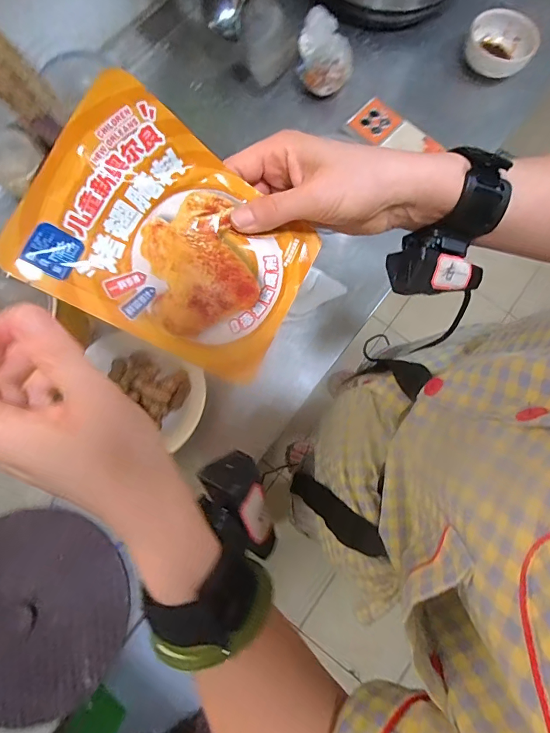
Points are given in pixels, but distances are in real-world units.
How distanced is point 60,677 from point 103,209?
0.477m

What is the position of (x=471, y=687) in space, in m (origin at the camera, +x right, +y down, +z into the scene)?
(0.099, 0.161, 0.212)

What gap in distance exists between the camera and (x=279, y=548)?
3.819ft

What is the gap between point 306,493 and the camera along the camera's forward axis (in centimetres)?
54.4

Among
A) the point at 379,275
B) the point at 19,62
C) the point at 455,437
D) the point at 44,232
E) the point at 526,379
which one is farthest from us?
the point at 379,275

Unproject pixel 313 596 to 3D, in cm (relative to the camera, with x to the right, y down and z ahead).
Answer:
(10.7, 61.3, 112.7)

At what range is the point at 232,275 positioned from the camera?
248mm

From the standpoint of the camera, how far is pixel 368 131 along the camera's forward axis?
582 millimetres

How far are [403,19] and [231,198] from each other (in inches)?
24.35

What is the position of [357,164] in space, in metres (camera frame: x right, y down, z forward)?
(0.048, -0.117, 0.233)

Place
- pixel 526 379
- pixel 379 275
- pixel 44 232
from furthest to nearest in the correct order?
pixel 379 275
pixel 526 379
pixel 44 232

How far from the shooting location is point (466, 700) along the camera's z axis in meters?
0.207

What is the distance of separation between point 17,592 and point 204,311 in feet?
1.365

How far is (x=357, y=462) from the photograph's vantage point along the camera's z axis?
15.59 inches

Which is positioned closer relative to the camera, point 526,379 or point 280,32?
point 526,379

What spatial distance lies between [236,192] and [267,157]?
0.089 feet

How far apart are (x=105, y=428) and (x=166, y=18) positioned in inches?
27.37

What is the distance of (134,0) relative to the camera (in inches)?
22.02

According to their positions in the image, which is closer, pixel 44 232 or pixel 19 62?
pixel 44 232

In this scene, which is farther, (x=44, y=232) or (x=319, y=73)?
(x=319, y=73)

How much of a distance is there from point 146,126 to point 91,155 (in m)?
0.031

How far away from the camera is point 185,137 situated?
21.9 centimetres

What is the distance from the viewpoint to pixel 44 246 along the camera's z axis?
206 mm
